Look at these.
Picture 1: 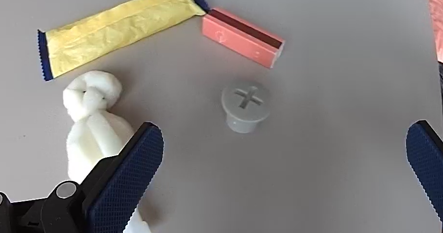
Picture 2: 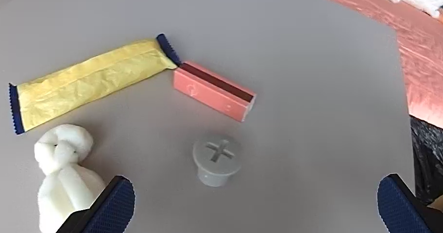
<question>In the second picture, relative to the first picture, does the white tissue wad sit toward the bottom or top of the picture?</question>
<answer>bottom</answer>
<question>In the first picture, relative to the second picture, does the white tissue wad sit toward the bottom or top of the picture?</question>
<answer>top</answer>
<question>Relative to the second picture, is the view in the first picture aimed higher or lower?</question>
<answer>lower</answer>
